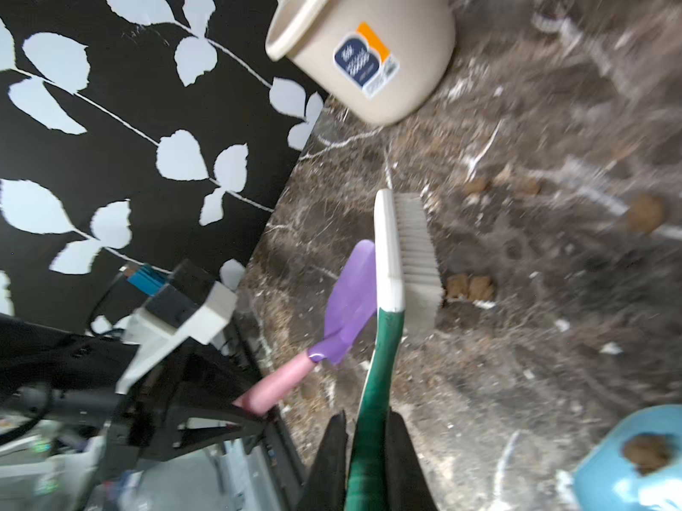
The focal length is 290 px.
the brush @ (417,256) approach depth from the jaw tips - 6.4cm
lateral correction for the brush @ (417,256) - right
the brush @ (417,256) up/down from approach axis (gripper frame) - up 2.8cm
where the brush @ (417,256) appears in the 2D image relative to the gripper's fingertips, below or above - above
